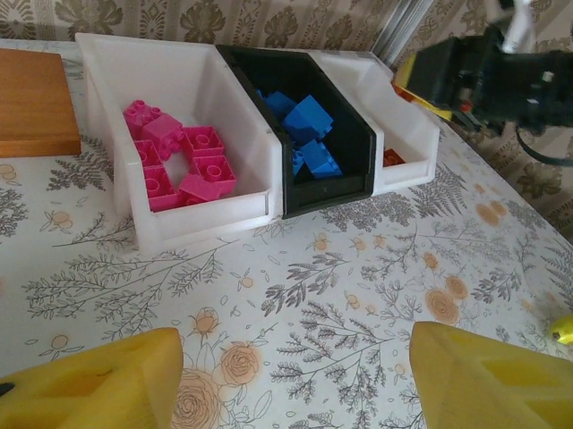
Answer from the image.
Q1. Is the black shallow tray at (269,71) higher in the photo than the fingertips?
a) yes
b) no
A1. a

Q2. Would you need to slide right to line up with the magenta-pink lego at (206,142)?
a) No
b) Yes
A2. a

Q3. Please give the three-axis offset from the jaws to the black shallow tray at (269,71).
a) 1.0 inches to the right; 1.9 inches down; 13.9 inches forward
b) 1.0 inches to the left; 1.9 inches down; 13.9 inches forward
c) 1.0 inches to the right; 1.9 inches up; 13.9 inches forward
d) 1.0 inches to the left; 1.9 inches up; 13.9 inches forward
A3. d

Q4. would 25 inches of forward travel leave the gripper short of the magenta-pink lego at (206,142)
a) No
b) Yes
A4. a

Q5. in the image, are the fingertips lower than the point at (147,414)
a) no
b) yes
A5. a

